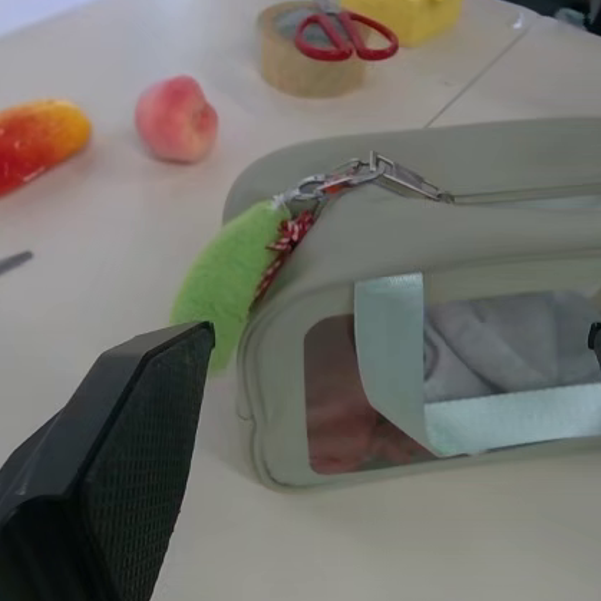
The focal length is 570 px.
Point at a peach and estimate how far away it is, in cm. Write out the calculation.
Position in the image: (175, 116)
Edges: (155, 85), (198, 159)
Size in pixels = √((198 - 155)² + (159 - 85)²) = 86 px
Physical size ≈ 5.9 cm
Distance = focal length × physical size / size in pixels = 570 × 5.9 / 86 = 39.1 cm
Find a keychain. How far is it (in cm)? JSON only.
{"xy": [235, 270], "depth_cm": 18.1}
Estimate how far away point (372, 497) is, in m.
0.283
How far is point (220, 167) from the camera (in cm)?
44.1
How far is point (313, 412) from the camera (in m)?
0.244
